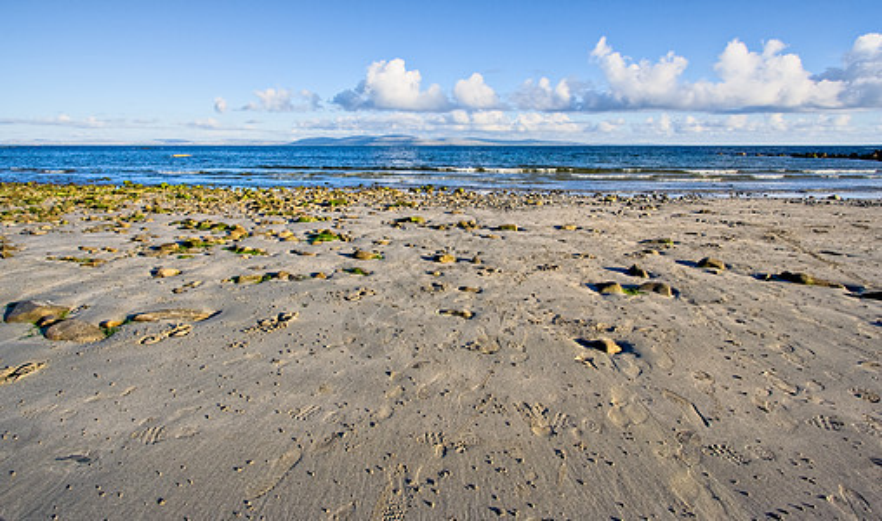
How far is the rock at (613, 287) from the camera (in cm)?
686.1
